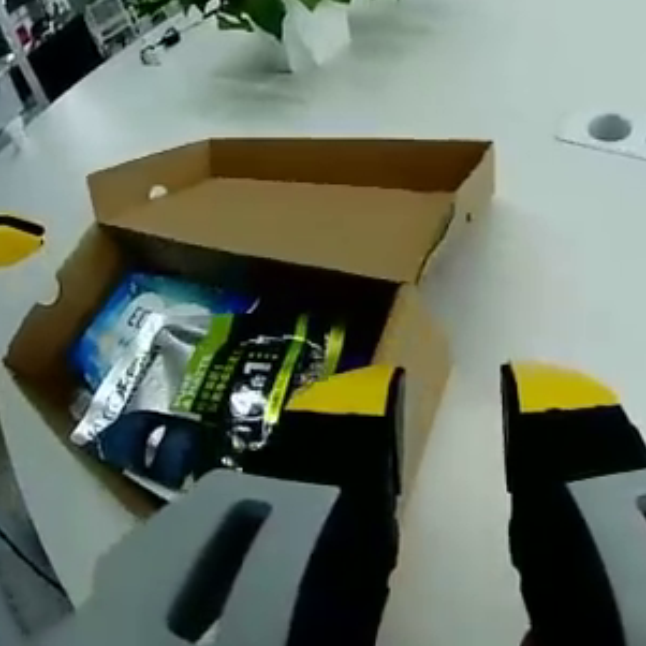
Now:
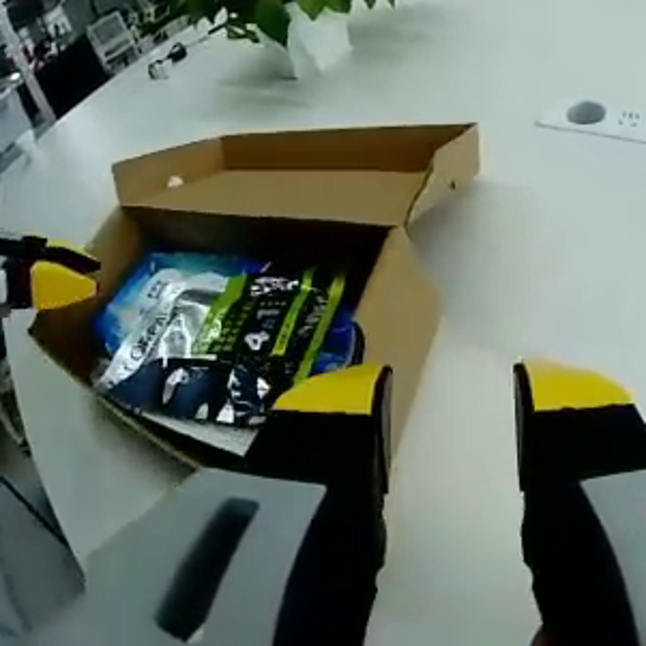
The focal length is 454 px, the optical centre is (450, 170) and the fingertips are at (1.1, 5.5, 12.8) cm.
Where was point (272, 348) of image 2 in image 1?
[263, 412]
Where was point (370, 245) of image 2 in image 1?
[376, 303]
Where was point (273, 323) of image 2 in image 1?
[264, 380]
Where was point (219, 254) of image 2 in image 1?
[203, 284]
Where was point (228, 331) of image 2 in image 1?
[212, 386]
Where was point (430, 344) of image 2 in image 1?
[441, 391]
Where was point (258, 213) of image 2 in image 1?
[246, 251]
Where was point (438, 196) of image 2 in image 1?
[453, 234]
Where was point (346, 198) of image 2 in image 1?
[347, 229]
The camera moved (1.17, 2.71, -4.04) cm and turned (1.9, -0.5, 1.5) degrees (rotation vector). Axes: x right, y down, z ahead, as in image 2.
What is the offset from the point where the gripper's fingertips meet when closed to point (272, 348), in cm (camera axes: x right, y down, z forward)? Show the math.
Match in image 1: (263, 412)
Lens distortion: too large to triangulate
Depth by eye ≈ 21.5 cm
Right of the camera ≈ -9.5 cm
Down from the camera ≈ 9.5 cm
Offset = (right, down, depth) - fingertips = (-9.5, 9.5, 21.5) - (1.1, 5.5, 12.8) = (-10.6, 4.0, 8.7) cm
Is that point where the fingertips would close? no
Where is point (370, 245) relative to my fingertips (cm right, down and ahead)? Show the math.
Match in image 1: (376, 303)
Lens distortion: small
Corrected for the turn = (376, 303) rotated by (-1.9, 0.5, -1.5) degrees = (383, 321)
Parallax in y = 321 - 245 = 76 px
Pixels from centre = 321 - 170 = 151 px
Depth = (focal length · move down - pixels from centre · move ahead) / parallax = (454 · 2.71 - 151 · (-4.04)) / 76 = (1230.34 - (-610.04)) / 76 = 1840.38 / 76 = 24.2 cm
Right of the camera ≈ -4.4 cm
Down from the camera ≈ 4.1 cm
Offset = (right, down, depth) - fingertips = (-4.4, 4.1, 24.2) - (1.1, 5.5, 12.8) = (-5.5, -1.4, 11.4) cm
Is that point where the fingertips would close? no
